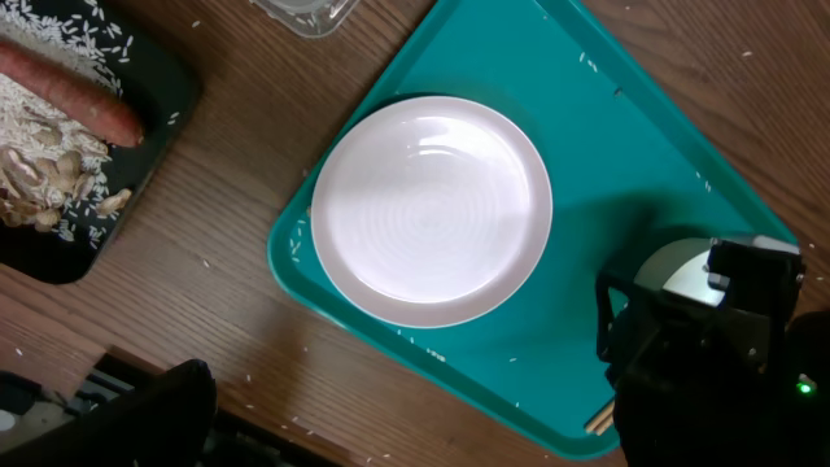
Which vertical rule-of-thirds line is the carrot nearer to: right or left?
Left.
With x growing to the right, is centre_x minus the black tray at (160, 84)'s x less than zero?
No.
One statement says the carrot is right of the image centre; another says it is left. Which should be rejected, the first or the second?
The first.
